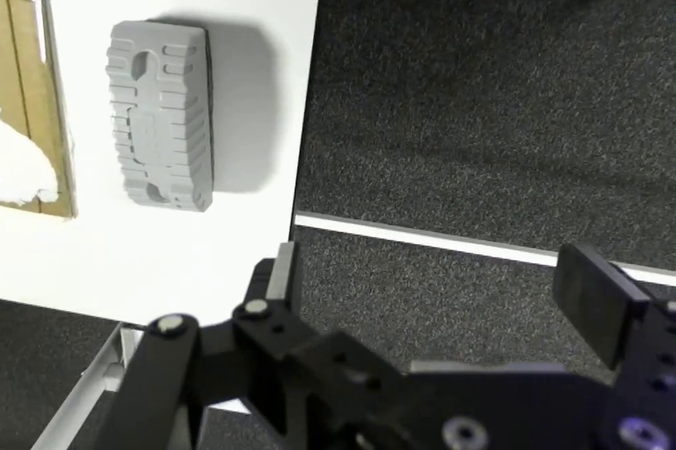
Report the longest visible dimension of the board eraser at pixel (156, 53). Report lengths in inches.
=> 5.0in
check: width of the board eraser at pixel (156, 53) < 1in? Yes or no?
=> no
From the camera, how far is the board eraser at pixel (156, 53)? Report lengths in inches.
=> 12.0in
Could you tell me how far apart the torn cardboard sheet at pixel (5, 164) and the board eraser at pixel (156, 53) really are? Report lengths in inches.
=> 8.0in
